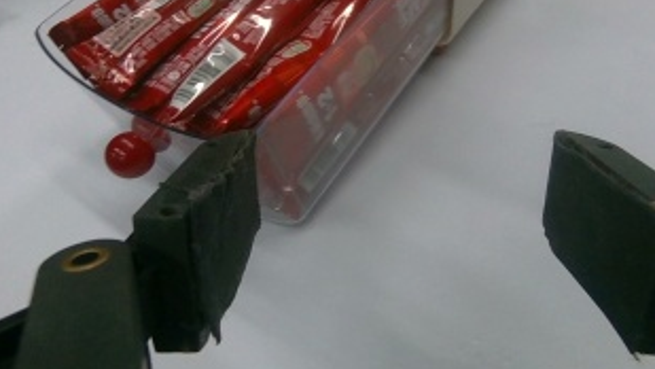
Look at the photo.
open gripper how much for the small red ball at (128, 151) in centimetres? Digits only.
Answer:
1.7
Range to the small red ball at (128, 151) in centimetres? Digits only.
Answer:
16.5
